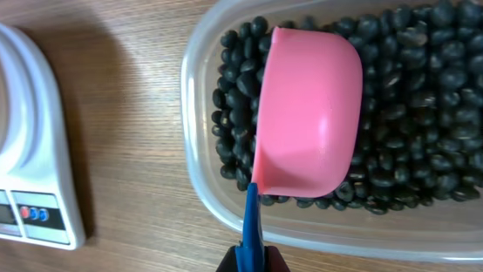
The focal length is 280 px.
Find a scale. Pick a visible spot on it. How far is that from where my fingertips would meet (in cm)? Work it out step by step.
Where the fingertips would meet: pixel (253, 260), depth ≈ 9.5 cm
Scale: pixel (29, 214), depth ≈ 28.4 cm
Ahead = object depth - fingertip depth = 28.4 - 9.5 = 18.9 cm
Right of the fingertips ≈ -22.8 cm
Down from the fingertips ≈ 2.4 cm
Straight-line distance = √(ahead² + right² + down²) = √(18.9² + (-22.8)² + 2.4²) = 29.7 cm
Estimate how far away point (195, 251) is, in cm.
24.5
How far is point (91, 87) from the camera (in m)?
0.253
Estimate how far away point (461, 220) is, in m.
0.172
